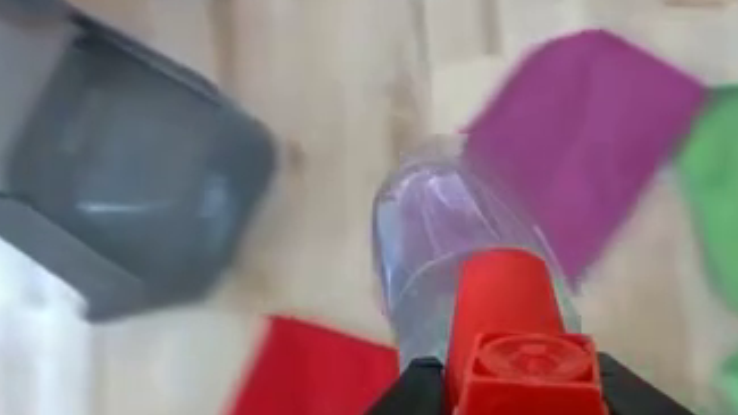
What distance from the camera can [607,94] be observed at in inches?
15.27

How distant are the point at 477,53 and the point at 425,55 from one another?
0.031 meters

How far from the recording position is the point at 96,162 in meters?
0.490

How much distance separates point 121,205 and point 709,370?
36.0 cm

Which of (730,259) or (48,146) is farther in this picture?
(48,146)

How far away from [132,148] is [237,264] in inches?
4.09

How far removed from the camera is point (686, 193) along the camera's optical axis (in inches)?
14.35

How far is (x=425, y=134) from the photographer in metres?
0.423

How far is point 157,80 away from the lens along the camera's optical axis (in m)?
0.483

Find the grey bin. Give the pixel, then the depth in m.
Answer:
(82, 162), 0.493 m

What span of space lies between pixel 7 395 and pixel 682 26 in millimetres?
466

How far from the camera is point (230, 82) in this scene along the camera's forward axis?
18.43 inches

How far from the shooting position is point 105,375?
468mm

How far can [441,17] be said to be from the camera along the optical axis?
43.0 cm

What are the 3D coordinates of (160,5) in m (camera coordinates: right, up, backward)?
(-0.131, 0.127, -0.492)

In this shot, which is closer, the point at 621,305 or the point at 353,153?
the point at 621,305

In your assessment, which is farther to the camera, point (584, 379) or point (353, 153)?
point (353, 153)

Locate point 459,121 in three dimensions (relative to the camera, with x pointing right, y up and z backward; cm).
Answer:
(5.2, 4.8, -41.8)

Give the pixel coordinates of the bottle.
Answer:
(459,252)
